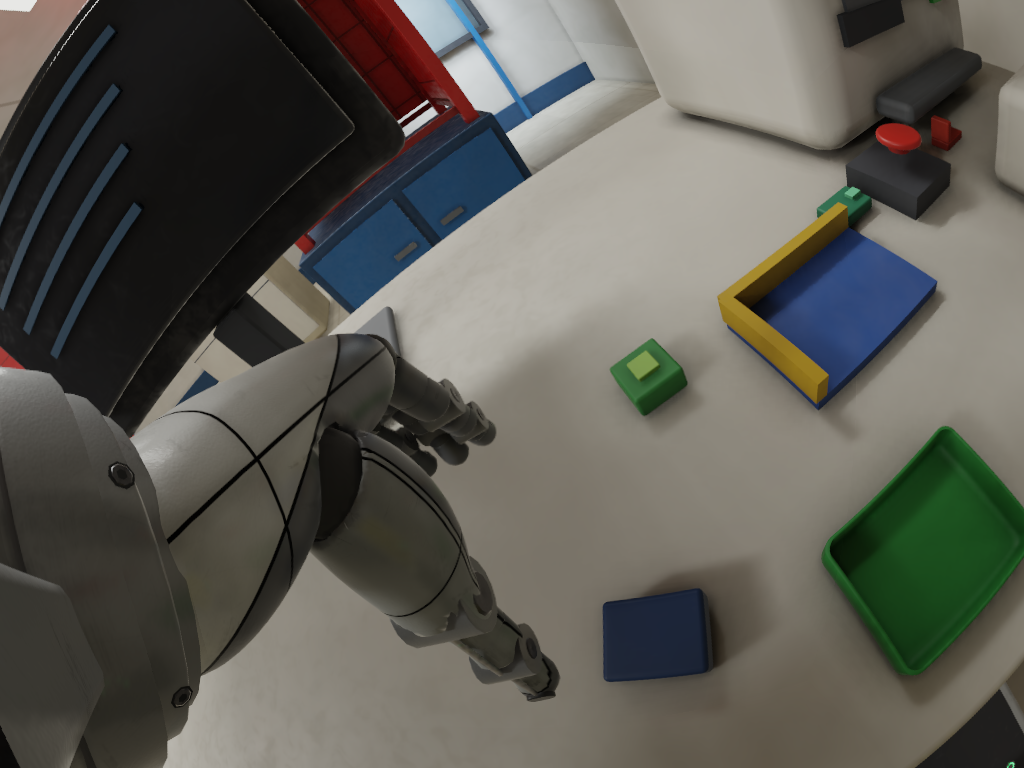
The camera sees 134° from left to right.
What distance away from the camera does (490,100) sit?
3.52 m

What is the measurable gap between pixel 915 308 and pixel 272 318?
2.473ft

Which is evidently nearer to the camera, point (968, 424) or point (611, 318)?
point (968, 424)

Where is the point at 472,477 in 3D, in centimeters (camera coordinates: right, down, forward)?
(-3.9, 9.3, 42.9)

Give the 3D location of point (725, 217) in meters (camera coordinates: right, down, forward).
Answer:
(0.252, -0.197, 0.450)

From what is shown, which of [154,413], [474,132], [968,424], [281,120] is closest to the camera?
[968,424]

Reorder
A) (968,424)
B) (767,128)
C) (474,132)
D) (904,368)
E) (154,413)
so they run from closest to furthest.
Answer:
(968,424) < (904,368) < (767,128) < (474,132) < (154,413)

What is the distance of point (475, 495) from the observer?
1.358 feet

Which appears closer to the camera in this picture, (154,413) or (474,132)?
(474,132)

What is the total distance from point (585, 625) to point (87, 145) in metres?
0.69

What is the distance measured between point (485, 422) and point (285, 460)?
14.5 cm

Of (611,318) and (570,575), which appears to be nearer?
(570,575)

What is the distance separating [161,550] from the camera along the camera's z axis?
41mm

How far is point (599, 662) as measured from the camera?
26.4cm

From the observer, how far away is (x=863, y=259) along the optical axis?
1.000ft

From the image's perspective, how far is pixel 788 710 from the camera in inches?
7.01

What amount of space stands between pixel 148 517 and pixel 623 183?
0.68 metres

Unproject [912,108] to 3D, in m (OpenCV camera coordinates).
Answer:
(0.480, -0.330, 0.290)

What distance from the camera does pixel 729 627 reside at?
233mm

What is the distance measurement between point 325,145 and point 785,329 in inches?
19.09

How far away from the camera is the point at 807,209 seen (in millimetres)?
388

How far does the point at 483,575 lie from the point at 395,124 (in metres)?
0.49

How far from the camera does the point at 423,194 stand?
1867mm
